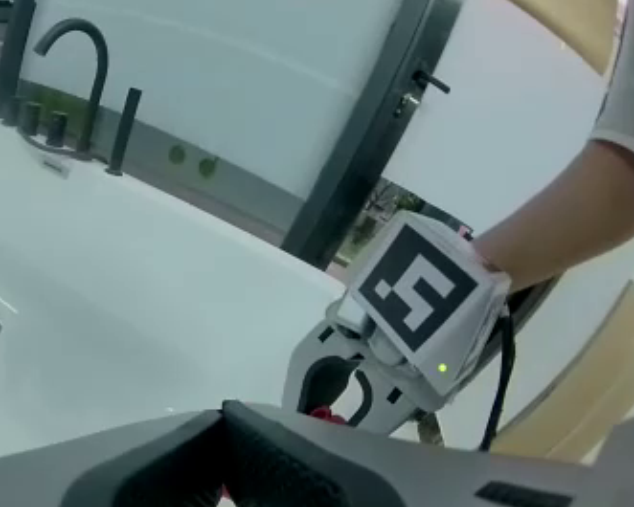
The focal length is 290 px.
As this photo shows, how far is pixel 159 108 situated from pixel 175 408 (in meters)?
1.012

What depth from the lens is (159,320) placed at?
0.552 m

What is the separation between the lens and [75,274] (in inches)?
19.97

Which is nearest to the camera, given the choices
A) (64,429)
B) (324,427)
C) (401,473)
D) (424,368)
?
(401,473)

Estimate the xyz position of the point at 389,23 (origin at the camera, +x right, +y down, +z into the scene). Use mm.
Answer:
(273, -708, 812)

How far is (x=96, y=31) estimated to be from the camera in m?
0.346

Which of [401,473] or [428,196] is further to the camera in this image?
[428,196]

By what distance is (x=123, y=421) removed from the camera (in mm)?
466

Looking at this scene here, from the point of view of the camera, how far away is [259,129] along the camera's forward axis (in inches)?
37.07

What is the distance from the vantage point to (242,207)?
103.7 cm

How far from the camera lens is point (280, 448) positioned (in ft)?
0.236

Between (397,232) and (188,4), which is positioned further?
(188,4)

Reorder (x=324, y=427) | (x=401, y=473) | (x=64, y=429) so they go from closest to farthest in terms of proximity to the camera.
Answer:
1. (x=401, y=473)
2. (x=324, y=427)
3. (x=64, y=429)

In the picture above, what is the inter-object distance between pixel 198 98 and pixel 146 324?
801 mm

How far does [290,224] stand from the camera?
1.057 metres

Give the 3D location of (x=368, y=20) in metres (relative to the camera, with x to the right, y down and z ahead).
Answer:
(0.210, -0.727, 0.812)

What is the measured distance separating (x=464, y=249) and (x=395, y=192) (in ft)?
2.956

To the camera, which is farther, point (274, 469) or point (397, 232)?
point (397, 232)

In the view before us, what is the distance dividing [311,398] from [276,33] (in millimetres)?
1038

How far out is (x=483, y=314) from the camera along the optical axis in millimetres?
138

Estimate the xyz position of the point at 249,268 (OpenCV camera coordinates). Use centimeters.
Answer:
(-12.8, 3.0, 55.2)

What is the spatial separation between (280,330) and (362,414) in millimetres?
397

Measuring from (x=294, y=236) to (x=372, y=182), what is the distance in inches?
12.53
